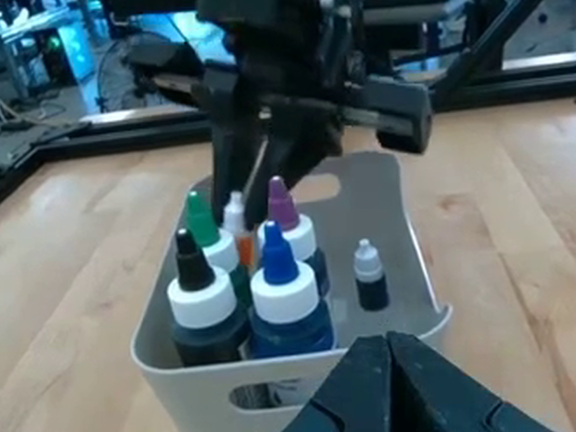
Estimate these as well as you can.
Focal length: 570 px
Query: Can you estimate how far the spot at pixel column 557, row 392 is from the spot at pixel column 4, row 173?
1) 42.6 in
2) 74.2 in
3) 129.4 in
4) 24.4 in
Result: 4) 24.4 in
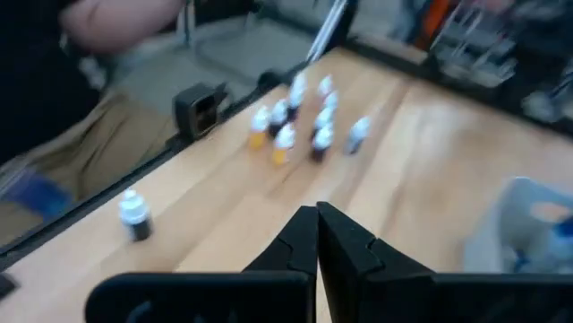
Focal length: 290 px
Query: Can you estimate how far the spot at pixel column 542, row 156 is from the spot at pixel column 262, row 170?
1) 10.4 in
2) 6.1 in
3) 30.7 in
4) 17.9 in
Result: 4) 17.9 in
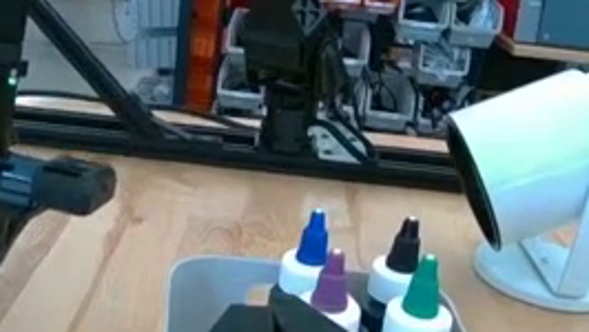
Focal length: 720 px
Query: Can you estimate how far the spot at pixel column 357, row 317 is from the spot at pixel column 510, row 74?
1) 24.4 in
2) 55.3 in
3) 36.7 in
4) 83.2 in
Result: 4) 83.2 in
